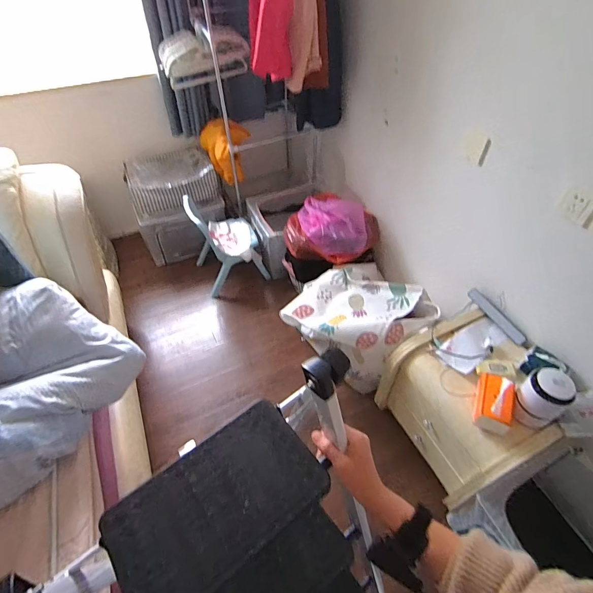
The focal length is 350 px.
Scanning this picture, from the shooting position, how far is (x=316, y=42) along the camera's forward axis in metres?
1.47

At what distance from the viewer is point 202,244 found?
2.25 m

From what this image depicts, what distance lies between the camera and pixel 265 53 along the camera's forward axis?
149.8 centimetres

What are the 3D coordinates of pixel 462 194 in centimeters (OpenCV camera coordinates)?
(64.2, -39.4, 136.7)

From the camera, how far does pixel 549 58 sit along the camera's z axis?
0.93m

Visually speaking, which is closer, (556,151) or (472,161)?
(556,151)

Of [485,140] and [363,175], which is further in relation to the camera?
[363,175]

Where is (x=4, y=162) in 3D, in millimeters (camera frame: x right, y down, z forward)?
(-1081, -496, 1309)

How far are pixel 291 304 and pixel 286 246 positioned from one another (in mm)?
517

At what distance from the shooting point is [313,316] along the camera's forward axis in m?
1.48

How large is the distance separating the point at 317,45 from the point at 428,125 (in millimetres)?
579

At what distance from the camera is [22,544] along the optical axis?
83.1 cm

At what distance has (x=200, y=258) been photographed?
2.30m

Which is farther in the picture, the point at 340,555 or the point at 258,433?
the point at 340,555

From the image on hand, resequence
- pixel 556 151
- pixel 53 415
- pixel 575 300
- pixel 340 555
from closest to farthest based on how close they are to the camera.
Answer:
pixel 340 555 → pixel 53 415 → pixel 556 151 → pixel 575 300

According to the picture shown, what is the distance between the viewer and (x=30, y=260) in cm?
131.4

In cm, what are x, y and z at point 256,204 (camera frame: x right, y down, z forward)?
(-25.1, -58.0, 222.1)

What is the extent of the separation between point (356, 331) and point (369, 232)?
78.2 cm

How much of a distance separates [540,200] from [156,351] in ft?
5.93

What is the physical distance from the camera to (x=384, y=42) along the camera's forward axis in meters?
1.49

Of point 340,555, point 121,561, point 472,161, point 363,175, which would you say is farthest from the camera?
point 363,175

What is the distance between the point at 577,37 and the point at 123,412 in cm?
176.9

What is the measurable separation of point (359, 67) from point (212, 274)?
1.42 metres
